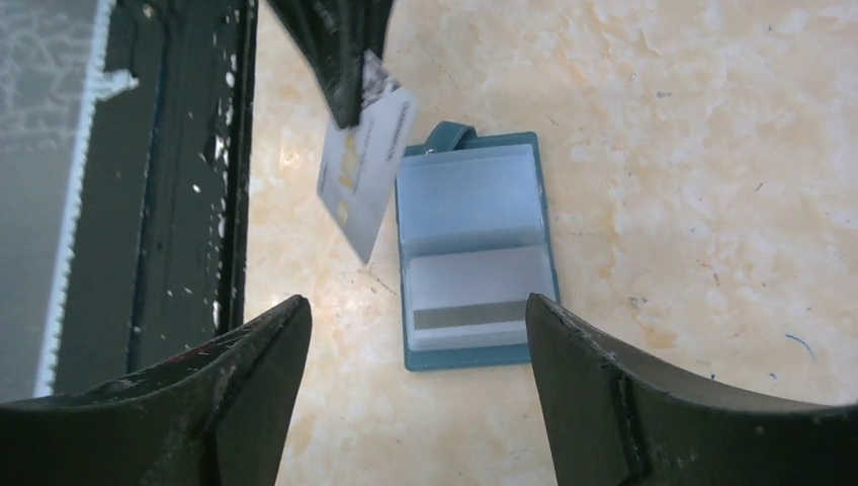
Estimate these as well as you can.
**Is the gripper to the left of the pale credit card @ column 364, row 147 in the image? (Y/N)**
N.

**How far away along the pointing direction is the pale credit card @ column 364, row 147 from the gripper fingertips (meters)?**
~0.065 meters.

